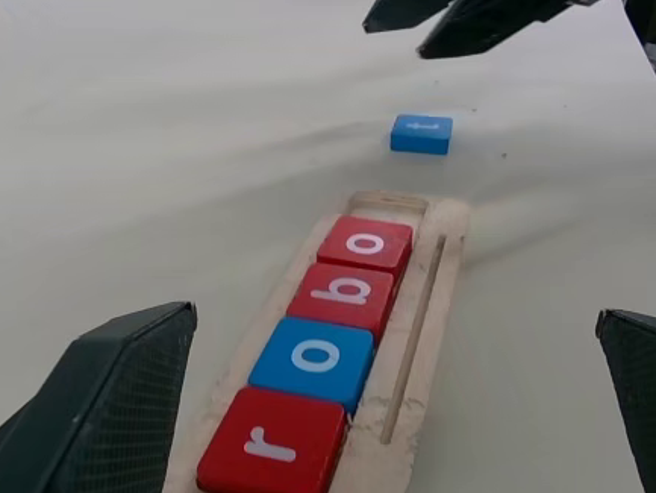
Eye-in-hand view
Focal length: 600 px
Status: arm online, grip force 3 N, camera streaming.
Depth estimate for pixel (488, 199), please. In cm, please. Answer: 29.4 cm
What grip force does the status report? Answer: 3 N
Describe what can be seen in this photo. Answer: A pale wooden tray holding a row of red and blue letter blocks that read "robo" sits on a whitish surface. Another blue block lies beyond the far end of the tray. Dark gripper parts show at the left, right and top edges of the view.
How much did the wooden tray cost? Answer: Can't tell from the photo.
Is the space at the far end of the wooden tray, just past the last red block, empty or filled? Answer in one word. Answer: Empty
